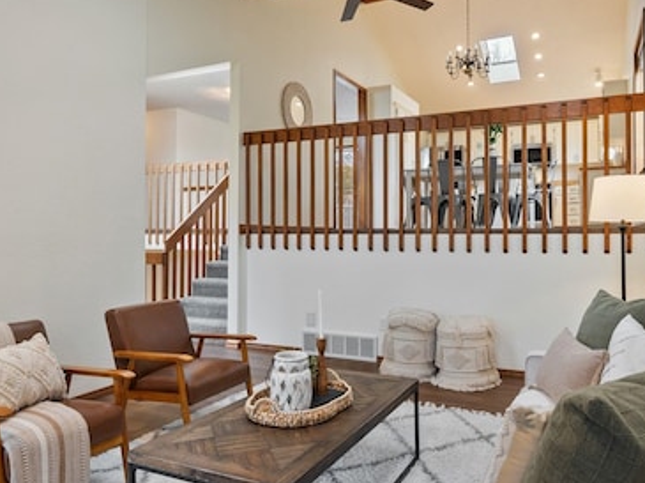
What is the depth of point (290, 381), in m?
2.199
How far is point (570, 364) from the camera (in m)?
2.275
